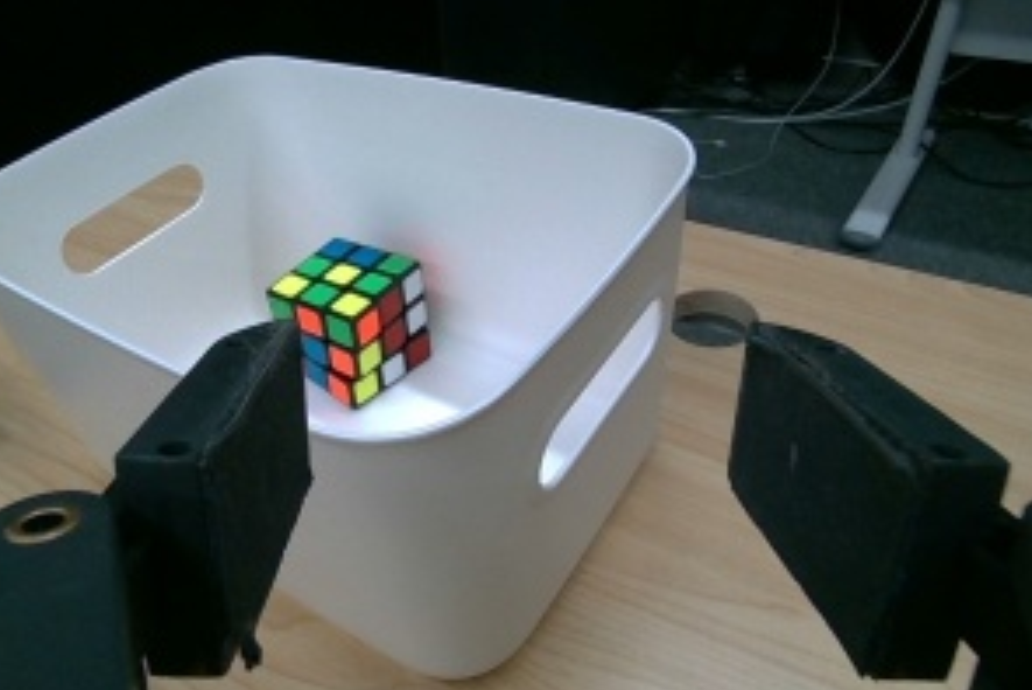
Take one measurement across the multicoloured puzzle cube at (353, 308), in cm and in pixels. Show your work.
Real span ≈ 7.7 cm
Edge pixels: (312, 253), (403, 373)
Span in the image = √((403 - 312)² + (373 - 253)²) = 151 px
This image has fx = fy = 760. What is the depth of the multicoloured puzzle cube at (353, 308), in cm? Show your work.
Depth = focal length · real span / span in the image = 760 · 7.7 / 151 = 38.8 cm
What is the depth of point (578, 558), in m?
0.30
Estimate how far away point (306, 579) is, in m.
0.27
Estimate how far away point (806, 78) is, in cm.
194.2
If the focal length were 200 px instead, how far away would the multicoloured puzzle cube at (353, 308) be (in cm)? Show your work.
Depth = focal length · real span / span in the image = 200 · 7.7 / 151 = 10.2 cm
